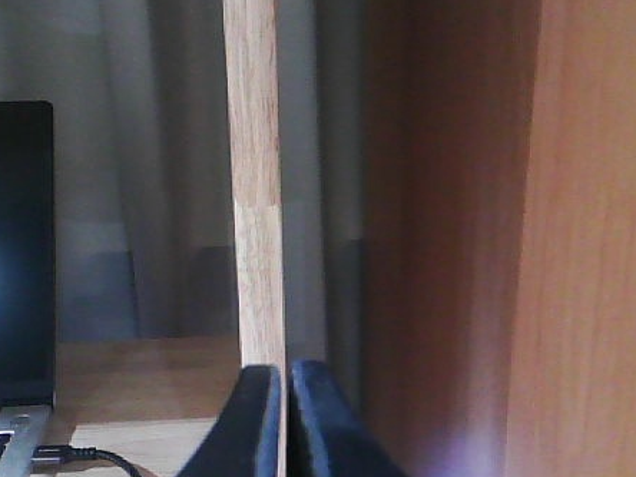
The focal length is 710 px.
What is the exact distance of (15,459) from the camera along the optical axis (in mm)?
418

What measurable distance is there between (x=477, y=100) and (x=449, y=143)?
5.7 cm

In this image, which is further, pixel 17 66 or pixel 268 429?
pixel 17 66

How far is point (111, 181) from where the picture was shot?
0.616 metres

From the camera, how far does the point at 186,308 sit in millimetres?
644

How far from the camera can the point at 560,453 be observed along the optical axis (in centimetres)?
37.3

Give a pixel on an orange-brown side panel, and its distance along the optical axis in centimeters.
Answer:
(569, 262), 34.3 centimeters

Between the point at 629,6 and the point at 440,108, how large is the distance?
8.26 inches

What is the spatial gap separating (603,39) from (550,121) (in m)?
0.051

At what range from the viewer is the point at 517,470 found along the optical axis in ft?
1.347

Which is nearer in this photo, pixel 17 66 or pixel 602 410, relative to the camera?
pixel 602 410

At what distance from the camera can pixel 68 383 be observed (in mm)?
532

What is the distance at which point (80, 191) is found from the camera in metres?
0.612

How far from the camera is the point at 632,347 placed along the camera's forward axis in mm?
313

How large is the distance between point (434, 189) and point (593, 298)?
20.5cm

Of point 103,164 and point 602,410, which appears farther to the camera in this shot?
point 103,164

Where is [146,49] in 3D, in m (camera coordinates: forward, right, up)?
(0.603, -0.145, 0.162)

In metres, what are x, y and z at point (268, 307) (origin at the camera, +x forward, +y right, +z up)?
(0.277, -0.019, -0.027)
